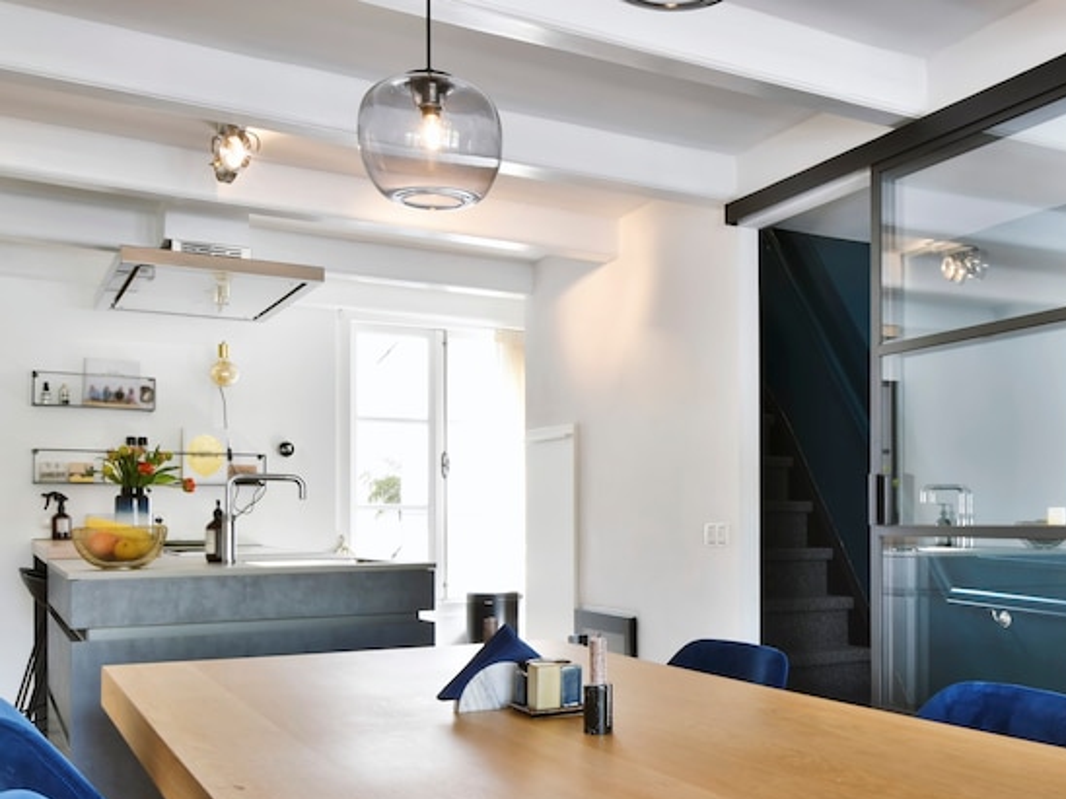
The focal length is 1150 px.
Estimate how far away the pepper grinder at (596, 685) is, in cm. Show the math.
Endpoints: (598, 635), (597, 735)
Actual size ≈ 16.6 cm
Apparent size = √((598 - 597)² + (735 - 635)²) = 100 px
Distance from the camera = focal length × actual size / apparent size = 1150 × 16.6 / 100 = 190.9 cm
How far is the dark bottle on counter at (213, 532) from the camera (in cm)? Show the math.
Endpoints: (216, 500), (215, 563)
Actual size ≈ 23.5 cm
Apparent size = √((216 - 215)² + (563 - 500)²) = 63 px
Distance from the camera = focal length × actual size / apparent size = 1150 × 23.5 / 63 = 429.0 cm
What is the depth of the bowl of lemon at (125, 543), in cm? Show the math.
Endpoints: (72, 540), (163, 547)
Actual size ≈ 30.5 cm
Apparent size = √((163 - 72)² + (547 - 540)²) = 91 px
Distance from the camera = focal length × actual size / apparent size = 1150 × 30.5 / 91 = 385.4 cm
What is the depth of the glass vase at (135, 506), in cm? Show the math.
Endpoints: (133, 487), (133, 524)
Actual size ≈ 13.2 cm
Apparent size = 524 - 487 = 37 px
Distance from the camera = focal length × actual size / apparent size = 1150 × 13.2 / 37 = 410.3 cm
